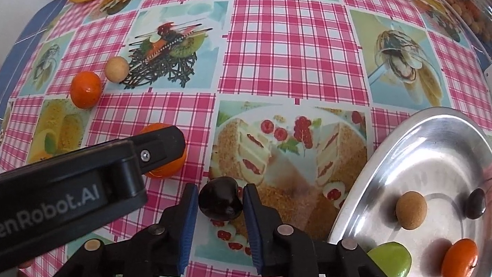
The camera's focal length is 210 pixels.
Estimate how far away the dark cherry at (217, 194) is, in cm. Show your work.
Actual size ≈ 2.6 cm
Edge pixels: (214, 178), (224, 221)
Apparent size = √((224 - 214)² + (221 - 178)²) = 44 px
Distance = focal length · actual size / apparent size = 210 · 2.6 / 44 = 12.4 cm
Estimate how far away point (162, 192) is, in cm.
14.8
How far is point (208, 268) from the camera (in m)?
0.12
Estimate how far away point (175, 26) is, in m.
0.20
